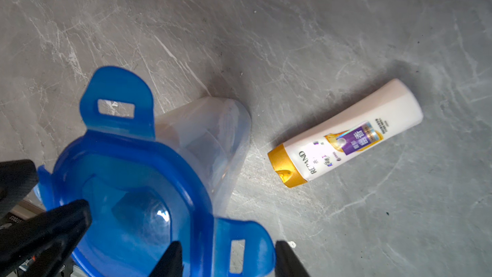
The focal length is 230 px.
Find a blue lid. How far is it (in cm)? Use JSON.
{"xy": [143, 191], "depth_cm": 9.5}
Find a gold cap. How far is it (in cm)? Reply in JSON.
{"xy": [285, 168], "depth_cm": 20.6}
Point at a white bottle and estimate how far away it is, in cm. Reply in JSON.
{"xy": [388, 112], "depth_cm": 17.0}
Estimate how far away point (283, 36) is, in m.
0.201
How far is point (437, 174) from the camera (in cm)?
19.7
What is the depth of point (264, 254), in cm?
9.2
